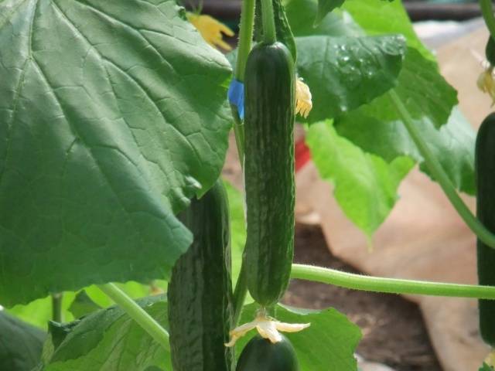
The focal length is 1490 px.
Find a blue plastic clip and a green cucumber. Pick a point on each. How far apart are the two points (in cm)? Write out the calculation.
Blue plastic clip: pixel (237, 96), depth ≈ 97.0 cm
Green cucumber: pixel (270, 169), depth ≈ 88.9 cm
Difference in the image plane ≈ 5.3 cm
Depth difference = 97.0 − 88.9 = 8.1 cm
Total distance = √(difference in the image plane² + depth difference²) = √(5.3² + 8.1²) = 9.7 cm
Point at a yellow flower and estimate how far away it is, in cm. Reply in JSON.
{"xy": [265, 328], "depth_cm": 90.9}
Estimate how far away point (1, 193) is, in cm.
84.7
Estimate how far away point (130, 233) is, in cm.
83.9
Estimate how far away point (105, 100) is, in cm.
88.0
